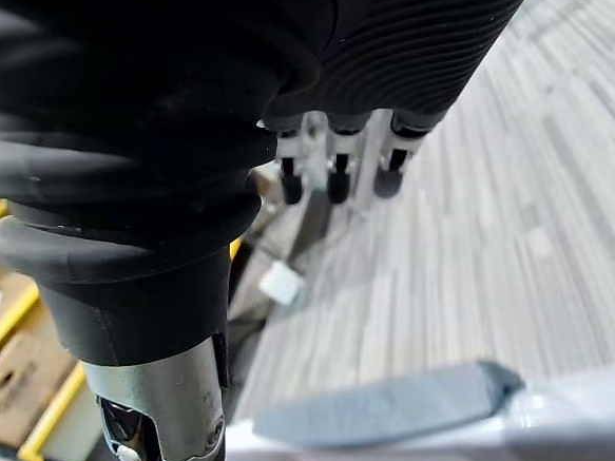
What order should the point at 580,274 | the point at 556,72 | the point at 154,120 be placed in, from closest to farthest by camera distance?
the point at 154,120
the point at 580,274
the point at 556,72

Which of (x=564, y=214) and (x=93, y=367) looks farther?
(x=564, y=214)

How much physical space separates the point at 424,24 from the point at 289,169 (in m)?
0.105

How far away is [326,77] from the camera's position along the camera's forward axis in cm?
7.9

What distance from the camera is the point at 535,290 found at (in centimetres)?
65.7

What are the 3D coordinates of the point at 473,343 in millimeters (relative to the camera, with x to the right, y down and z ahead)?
(359, 245, 702)

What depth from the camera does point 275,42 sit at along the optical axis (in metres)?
0.055

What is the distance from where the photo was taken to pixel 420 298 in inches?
34.90

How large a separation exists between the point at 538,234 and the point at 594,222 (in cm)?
9.9

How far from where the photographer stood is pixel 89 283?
0.057m

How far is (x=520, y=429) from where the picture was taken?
4.43 inches

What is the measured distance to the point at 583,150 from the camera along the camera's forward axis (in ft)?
2.446

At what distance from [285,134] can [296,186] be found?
64 millimetres

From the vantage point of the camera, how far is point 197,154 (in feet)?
0.186

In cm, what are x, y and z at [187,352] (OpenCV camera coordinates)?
(-2.8, 2.8, 7.2)

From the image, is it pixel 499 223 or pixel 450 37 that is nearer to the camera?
pixel 450 37

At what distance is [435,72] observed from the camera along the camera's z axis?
0.078 meters

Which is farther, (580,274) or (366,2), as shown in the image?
(580,274)

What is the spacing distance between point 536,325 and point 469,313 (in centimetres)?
14.1

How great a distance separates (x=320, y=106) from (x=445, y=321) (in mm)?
810

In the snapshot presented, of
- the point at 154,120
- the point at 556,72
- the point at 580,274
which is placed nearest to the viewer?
the point at 154,120

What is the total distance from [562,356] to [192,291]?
702 mm

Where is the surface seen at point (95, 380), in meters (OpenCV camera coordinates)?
(-0.047, 0.033, 0.069)
